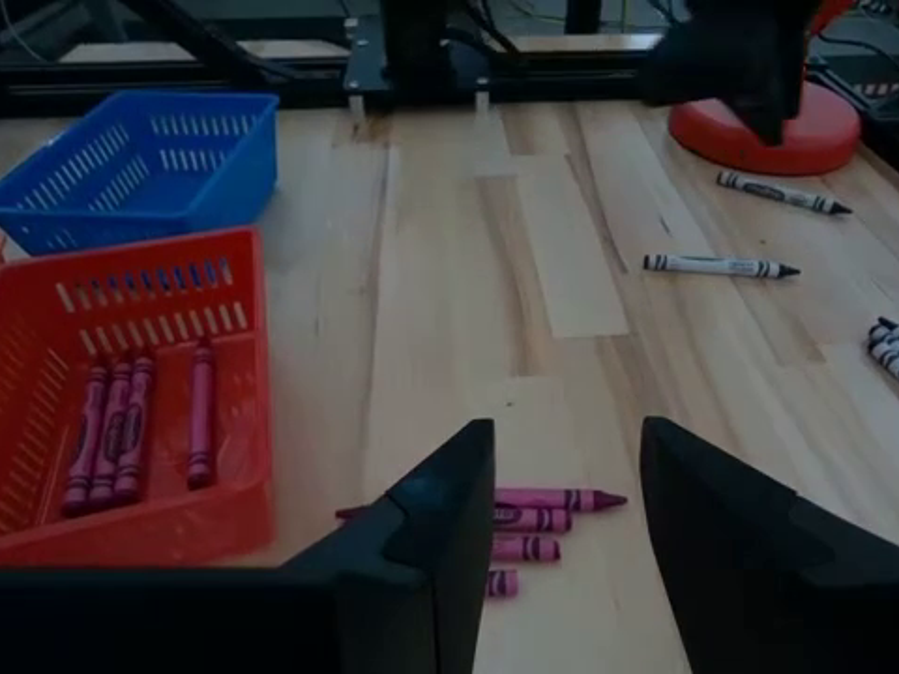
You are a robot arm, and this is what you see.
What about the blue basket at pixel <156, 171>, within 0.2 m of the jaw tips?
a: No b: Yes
a: No
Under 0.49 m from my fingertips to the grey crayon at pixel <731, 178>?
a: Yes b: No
a: Yes
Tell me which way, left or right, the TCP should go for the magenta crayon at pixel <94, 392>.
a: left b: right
a: left
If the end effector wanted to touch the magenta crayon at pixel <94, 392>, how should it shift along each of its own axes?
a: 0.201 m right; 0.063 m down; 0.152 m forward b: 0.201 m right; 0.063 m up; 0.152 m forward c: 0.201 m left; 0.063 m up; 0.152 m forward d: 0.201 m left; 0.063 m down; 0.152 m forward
d: 0.201 m left; 0.063 m down; 0.152 m forward
